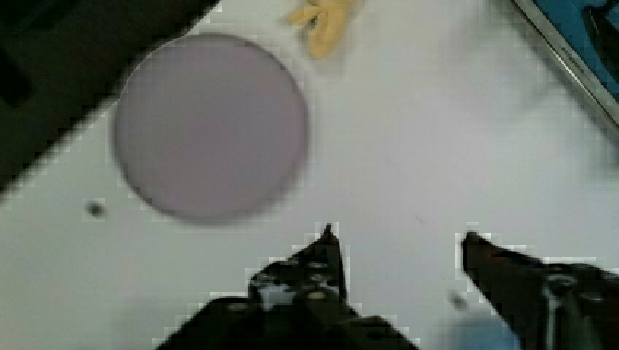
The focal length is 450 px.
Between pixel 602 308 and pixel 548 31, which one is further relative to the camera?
pixel 548 31

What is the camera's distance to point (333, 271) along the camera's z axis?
126mm

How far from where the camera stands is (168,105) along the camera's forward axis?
1.668ft

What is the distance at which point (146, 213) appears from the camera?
20.78 inches

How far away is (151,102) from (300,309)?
0.455 meters

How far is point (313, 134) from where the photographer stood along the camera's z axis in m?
0.542

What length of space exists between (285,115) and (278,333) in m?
0.432

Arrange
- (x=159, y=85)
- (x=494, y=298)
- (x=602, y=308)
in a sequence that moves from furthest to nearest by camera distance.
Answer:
(x=159, y=85)
(x=494, y=298)
(x=602, y=308)

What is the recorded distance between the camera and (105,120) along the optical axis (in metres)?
0.524

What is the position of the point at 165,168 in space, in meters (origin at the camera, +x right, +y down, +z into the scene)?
(-0.171, -0.002, 0.513)

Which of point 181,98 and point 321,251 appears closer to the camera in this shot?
point 321,251

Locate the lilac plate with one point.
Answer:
(210, 126)

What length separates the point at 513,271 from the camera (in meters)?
0.142

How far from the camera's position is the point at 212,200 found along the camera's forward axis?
520 millimetres

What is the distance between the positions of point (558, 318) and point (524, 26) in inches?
20.82

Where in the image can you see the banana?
[326,21]

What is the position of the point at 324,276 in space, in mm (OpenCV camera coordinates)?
(2, 29, 124)

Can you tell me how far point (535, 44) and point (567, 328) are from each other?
1.739 feet

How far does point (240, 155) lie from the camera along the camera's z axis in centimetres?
51.7
